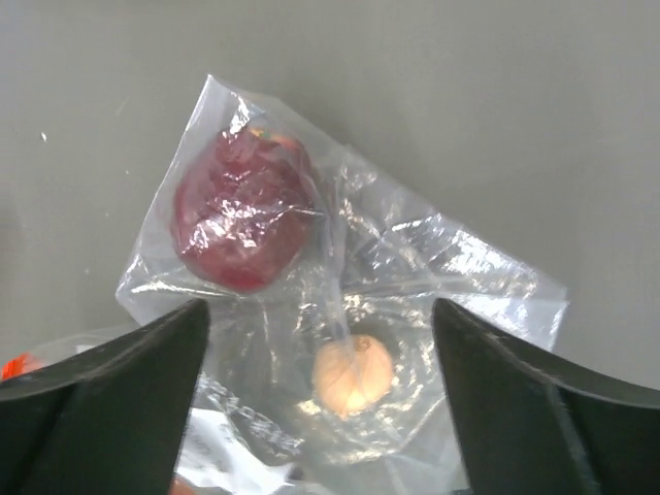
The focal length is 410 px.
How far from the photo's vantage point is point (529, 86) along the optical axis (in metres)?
0.226

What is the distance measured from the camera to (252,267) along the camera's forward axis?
210 millimetres

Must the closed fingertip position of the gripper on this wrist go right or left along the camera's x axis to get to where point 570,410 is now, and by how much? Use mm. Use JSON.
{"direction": "right", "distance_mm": 44}

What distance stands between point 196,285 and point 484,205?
19.0 cm

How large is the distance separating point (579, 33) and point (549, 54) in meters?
0.018

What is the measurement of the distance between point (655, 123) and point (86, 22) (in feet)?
1.217

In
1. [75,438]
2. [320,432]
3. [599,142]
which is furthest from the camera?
[320,432]

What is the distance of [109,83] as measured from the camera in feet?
0.941

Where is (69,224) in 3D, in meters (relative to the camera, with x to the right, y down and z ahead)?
(-0.195, -0.020, 0.300)

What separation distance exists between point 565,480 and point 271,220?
0.548ft

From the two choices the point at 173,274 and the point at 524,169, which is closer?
the point at 524,169

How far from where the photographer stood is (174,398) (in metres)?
0.114

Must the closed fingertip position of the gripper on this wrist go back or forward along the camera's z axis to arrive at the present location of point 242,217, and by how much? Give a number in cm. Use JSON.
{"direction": "forward", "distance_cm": 5.8}

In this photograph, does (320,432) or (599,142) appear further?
(320,432)

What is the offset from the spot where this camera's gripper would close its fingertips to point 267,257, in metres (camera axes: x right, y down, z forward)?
(-0.029, -0.017, 0.063)

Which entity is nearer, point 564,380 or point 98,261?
point 564,380

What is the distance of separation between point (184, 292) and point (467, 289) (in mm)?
185

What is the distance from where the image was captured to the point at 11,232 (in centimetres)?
31.2

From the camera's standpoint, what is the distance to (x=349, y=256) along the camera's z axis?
0.251 meters

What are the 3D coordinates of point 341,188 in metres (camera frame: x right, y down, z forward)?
(0.007, -0.039, 0.252)

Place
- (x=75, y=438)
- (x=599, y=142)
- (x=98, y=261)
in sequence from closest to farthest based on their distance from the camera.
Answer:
(x=75, y=438)
(x=599, y=142)
(x=98, y=261)

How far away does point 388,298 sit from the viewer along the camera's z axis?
0.813ft

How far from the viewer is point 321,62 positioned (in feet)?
0.826

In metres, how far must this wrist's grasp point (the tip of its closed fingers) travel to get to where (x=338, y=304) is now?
0.104

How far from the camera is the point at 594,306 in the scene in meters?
0.223

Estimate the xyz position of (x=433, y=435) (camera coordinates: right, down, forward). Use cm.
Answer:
(6.3, 11.3, 24.5)
